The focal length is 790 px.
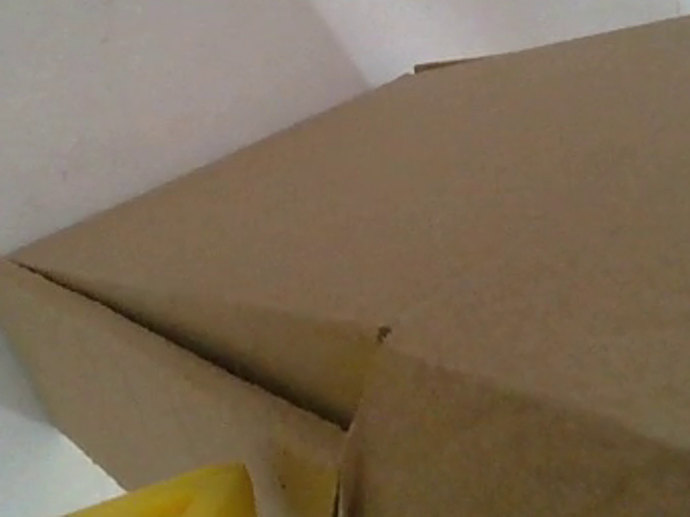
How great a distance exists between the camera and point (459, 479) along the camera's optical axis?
7.4 cm

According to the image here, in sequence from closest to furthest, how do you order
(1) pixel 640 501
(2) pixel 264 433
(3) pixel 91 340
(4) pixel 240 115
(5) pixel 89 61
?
(1) pixel 640 501 < (2) pixel 264 433 < (3) pixel 91 340 < (5) pixel 89 61 < (4) pixel 240 115

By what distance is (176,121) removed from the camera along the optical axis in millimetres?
236

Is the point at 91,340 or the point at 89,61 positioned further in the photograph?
the point at 89,61

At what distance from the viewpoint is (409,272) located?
4.14 inches

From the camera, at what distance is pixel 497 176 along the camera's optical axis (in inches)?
5.23

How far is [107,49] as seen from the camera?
0.748 ft

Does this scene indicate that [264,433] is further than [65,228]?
No

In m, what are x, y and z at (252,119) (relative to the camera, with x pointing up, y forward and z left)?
(0.044, 0.249, 0.029)

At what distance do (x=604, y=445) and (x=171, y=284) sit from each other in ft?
0.283

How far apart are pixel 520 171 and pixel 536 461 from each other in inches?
2.83

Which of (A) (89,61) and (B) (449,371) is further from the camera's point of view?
(A) (89,61)

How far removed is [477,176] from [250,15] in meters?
0.143

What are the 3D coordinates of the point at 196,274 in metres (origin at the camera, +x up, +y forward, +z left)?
(-0.003, 0.135, 0.025)

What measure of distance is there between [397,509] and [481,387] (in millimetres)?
17

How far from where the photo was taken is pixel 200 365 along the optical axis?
4.86 inches

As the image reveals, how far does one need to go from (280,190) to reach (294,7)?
0.110 metres

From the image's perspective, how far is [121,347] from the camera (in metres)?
0.137

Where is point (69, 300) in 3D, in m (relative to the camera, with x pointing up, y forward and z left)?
(-0.008, 0.158, 0.054)

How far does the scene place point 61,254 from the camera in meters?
0.185

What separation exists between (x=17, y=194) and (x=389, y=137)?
0.100m

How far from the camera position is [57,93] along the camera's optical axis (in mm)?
220

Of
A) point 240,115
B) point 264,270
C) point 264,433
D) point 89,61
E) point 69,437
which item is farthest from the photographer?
point 240,115
